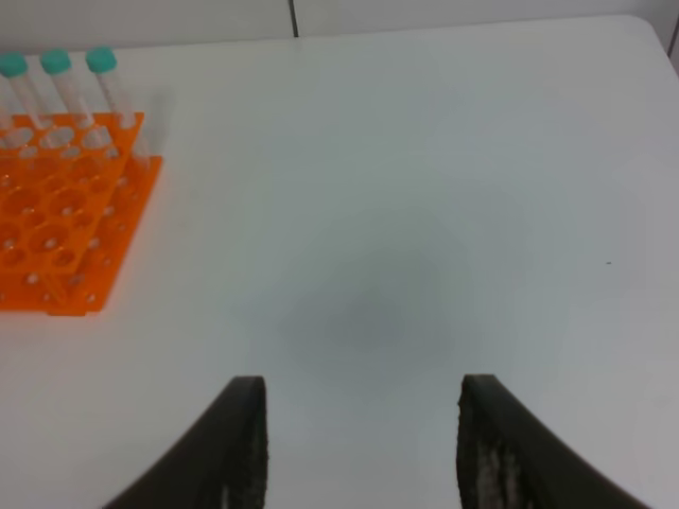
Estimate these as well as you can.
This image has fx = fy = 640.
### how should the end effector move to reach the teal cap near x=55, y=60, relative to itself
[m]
0.198 m to the left; 0.021 m up; 0.397 m forward

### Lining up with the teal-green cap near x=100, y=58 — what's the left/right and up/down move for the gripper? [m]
0.164 m to the left; 0.023 m up

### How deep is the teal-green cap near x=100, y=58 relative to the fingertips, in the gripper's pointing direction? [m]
approximately 0.393 m

